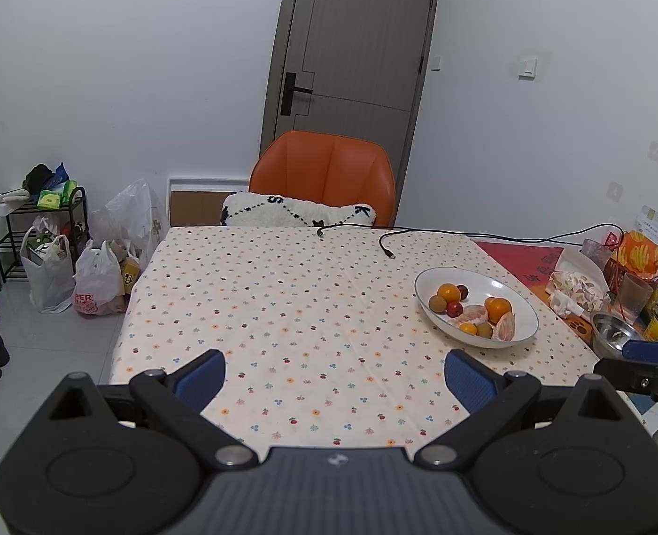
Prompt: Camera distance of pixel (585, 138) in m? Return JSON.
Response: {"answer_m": 0.90}

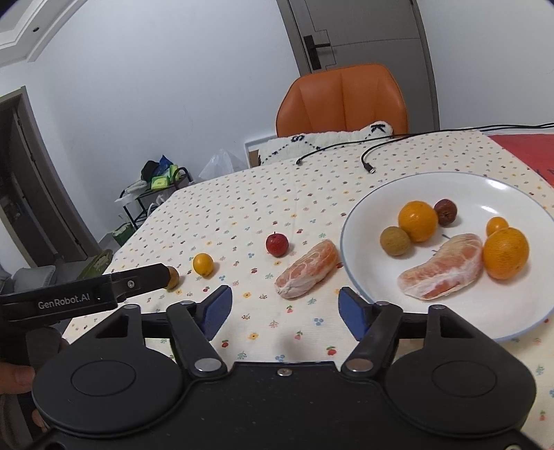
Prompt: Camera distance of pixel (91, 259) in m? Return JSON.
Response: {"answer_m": 2.25}

